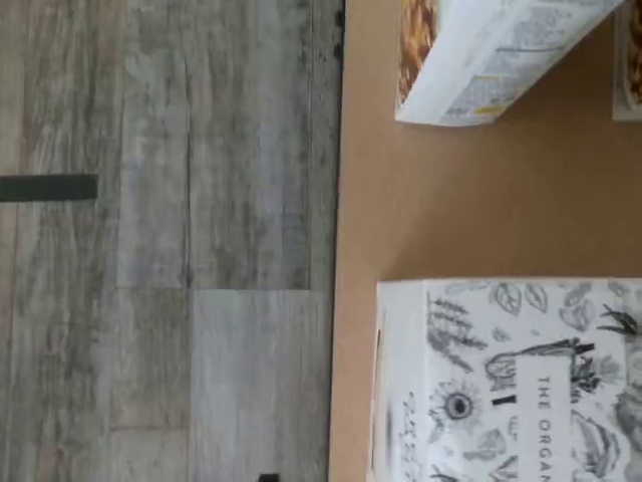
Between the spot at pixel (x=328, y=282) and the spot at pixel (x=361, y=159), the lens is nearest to the spot at pixel (x=361, y=159).
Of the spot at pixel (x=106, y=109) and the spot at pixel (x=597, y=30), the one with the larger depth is the spot at pixel (x=106, y=109).
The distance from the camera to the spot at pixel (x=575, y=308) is 169 mm.
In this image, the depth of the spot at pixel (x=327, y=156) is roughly 435 mm.
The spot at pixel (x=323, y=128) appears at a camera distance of 436 mm.
